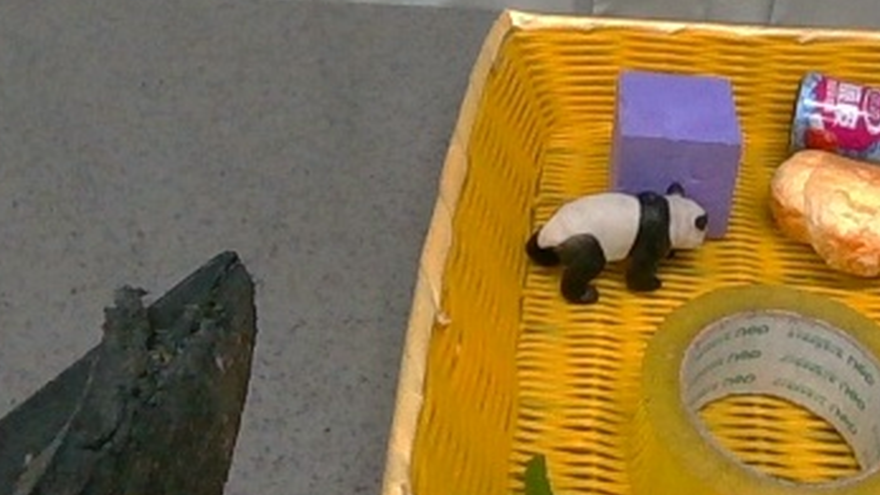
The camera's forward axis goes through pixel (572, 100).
Q: What is the position of the bread roll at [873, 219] in millimetres, measured from the camera along the axes x forward, y left, z up?
A: (466, -139, -54)
